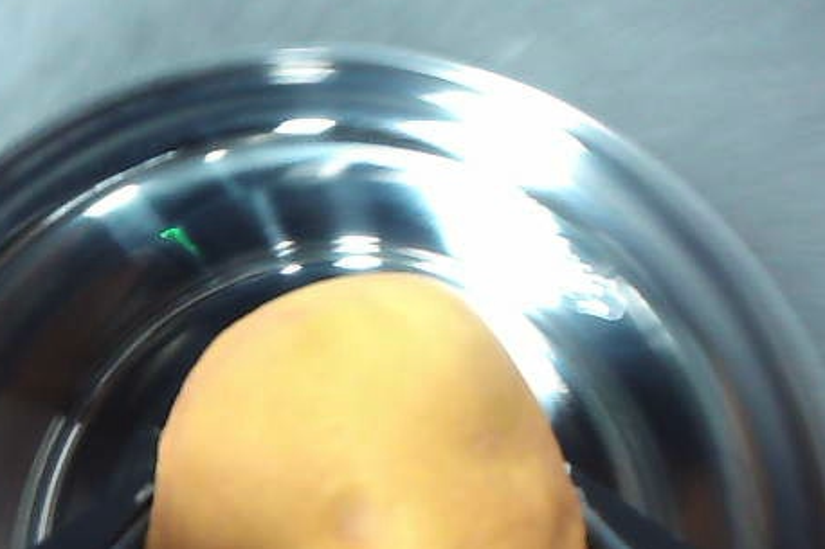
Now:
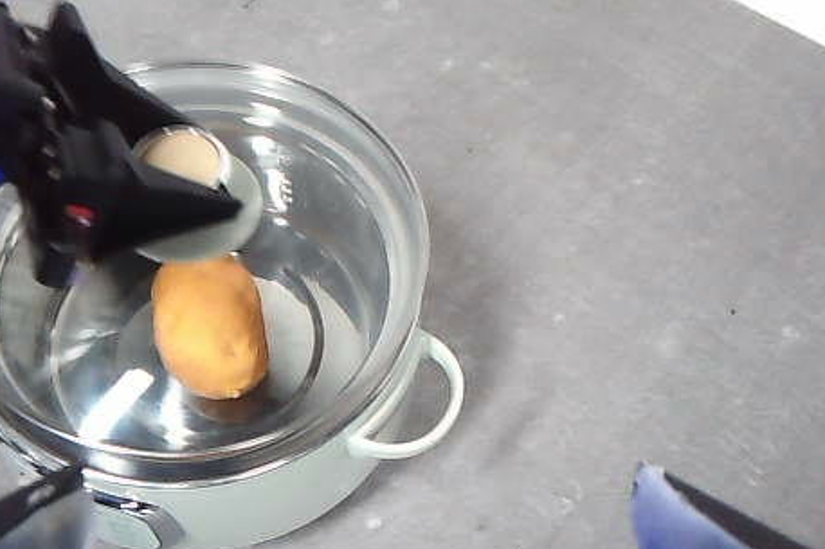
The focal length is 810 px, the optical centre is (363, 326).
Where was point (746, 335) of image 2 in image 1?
out of view
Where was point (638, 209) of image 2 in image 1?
out of view
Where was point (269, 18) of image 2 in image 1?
out of view
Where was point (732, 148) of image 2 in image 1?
out of view
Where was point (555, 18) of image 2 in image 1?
out of view
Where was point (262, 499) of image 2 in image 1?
out of view
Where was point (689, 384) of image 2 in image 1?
out of view
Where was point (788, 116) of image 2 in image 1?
out of view
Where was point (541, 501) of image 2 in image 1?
out of view
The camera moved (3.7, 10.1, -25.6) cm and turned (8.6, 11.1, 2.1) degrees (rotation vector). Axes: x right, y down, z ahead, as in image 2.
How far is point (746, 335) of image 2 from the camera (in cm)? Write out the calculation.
Match in image 1: out of view, so can't triangulate
Depth by eye ≈ 56.2 cm
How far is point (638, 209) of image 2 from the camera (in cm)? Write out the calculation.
Match in image 1: out of view, so can't triangulate
Depth by eye ≈ 60.7 cm
